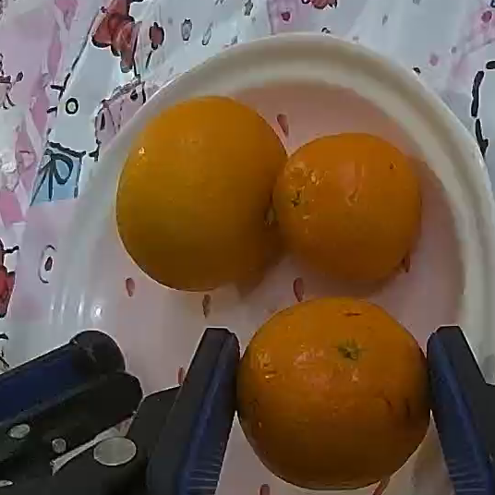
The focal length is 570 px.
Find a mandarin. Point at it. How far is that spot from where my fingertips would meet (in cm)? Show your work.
Where the fingertips would meet: at (335, 358), depth ≈ 12.9 cm
Mandarin: at (196, 183), depth ≈ 16.6 cm
Ahead = object depth - fingertip depth = 16.6 - 12.9 = 3.7 cm
Right of the fingertips ≈ -4.1 cm
Down from the fingertips ≈ -4.2 cm
Distance = √(ahead² + right² + down²) = √(3.7² + (-4.1)² + (-4.2)²) = 6.9 cm
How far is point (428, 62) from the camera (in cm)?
17.4
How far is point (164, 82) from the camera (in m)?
0.250
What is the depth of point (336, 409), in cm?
9.8
